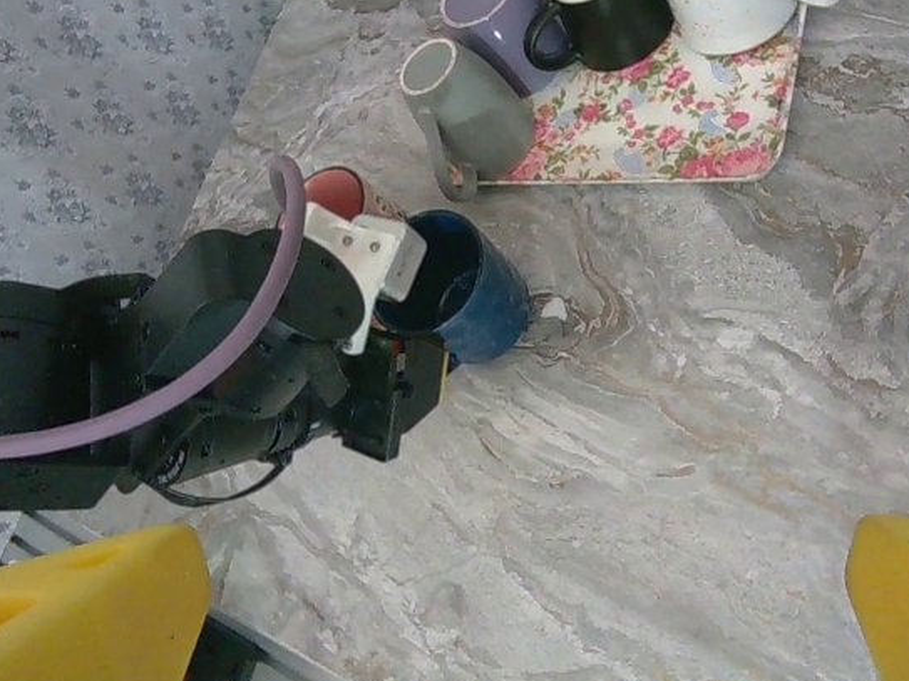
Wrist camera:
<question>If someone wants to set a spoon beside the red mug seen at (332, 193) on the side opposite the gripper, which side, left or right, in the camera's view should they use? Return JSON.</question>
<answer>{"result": "left"}</answer>
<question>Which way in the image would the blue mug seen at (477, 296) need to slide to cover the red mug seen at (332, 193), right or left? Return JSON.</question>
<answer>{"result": "left"}</answer>
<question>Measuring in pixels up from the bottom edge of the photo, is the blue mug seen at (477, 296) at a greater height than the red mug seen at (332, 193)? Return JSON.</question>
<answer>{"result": "no"}</answer>
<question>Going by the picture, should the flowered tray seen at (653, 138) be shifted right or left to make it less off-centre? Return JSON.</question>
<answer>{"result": "left"}</answer>
